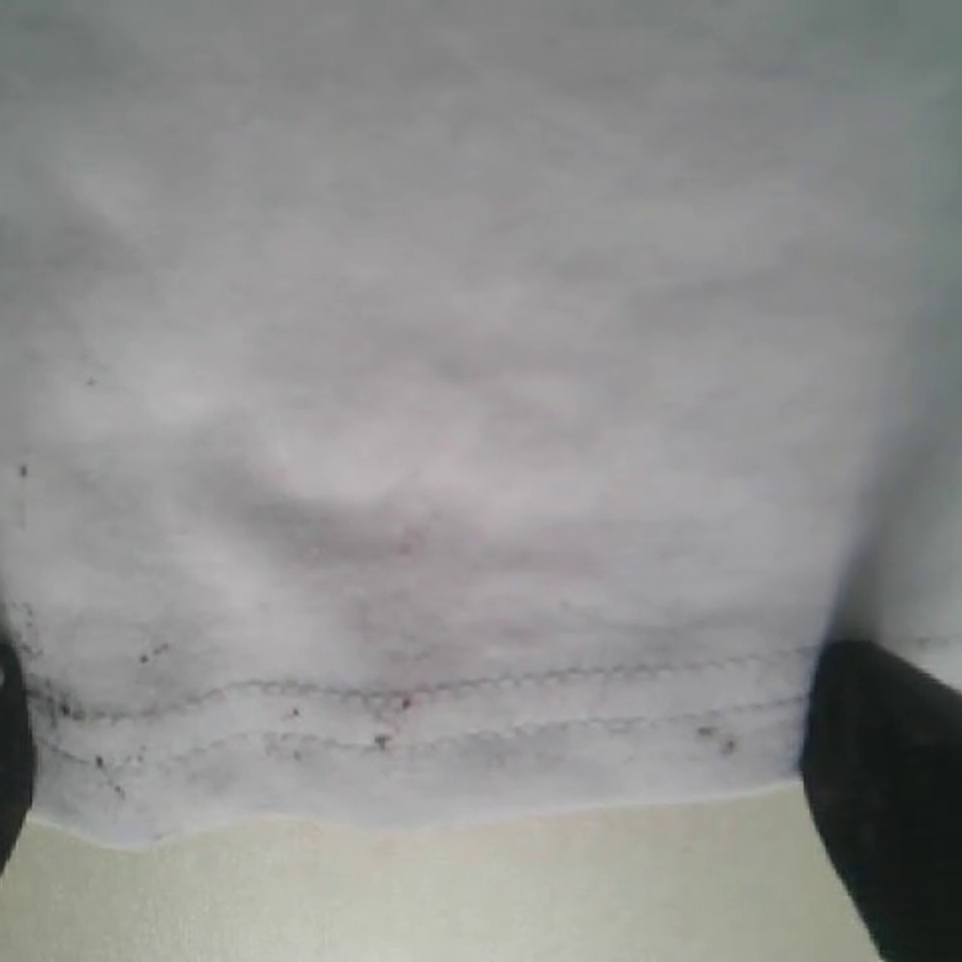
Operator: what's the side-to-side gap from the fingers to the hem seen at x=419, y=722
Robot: Left 1 mm
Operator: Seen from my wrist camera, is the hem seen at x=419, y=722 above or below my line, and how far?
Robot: Down 2 mm
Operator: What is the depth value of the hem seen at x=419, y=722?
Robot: 123 mm
